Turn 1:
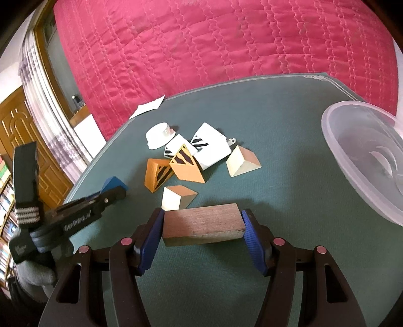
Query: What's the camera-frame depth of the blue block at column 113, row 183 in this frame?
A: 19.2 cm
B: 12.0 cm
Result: A: 19.2 cm
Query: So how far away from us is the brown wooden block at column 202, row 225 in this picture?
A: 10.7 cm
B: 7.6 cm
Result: A: 10.7 cm
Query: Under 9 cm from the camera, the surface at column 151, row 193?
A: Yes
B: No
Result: B: No
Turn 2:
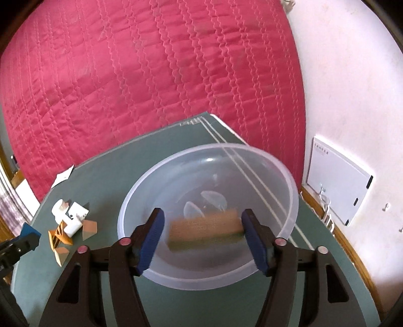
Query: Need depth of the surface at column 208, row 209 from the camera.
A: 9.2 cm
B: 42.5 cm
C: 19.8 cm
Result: C: 19.8 cm
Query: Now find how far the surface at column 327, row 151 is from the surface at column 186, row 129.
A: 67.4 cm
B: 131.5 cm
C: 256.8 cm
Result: A: 67.4 cm
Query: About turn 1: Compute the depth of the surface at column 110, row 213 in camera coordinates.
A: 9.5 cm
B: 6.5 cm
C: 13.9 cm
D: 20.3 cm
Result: D: 20.3 cm
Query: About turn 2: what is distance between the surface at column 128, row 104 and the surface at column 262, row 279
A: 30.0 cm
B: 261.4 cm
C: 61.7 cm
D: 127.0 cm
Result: C: 61.7 cm
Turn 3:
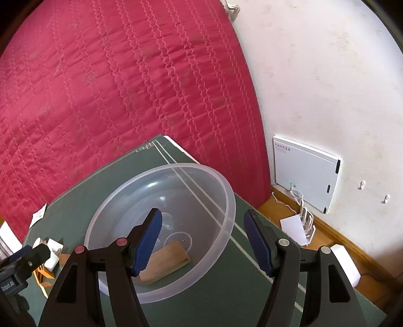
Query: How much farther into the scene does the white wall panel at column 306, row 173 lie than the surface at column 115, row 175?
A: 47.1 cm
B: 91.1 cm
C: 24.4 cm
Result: C: 24.4 cm
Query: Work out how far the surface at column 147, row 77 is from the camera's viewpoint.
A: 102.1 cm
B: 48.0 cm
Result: B: 48.0 cm
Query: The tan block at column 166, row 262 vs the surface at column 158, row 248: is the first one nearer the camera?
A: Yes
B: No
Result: A: Yes
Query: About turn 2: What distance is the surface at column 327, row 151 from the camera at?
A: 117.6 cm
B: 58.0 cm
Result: B: 58.0 cm
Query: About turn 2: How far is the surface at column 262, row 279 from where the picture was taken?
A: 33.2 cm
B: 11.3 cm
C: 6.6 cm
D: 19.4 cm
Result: B: 11.3 cm
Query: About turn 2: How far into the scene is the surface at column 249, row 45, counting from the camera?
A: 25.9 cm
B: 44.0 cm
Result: B: 44.0 cm
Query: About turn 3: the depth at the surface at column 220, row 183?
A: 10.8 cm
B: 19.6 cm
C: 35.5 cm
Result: B: 19.6 cm
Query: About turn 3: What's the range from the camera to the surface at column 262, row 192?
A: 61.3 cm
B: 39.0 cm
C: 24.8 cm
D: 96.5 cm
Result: D: 96.5 cm
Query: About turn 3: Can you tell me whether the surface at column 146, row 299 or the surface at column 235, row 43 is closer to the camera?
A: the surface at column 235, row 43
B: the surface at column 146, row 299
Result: B: the surface at column 146, row 299
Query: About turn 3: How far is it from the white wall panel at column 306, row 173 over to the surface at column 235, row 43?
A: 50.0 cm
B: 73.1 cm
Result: B: 73.1 cm
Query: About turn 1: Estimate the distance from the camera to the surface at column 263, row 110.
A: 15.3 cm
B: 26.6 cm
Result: B: 26.6 cm
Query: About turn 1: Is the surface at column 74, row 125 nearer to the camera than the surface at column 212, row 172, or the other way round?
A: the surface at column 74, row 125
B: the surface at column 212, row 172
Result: B: the surface at column 212, row 172
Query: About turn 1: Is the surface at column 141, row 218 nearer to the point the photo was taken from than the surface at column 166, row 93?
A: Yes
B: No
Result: A: Yes
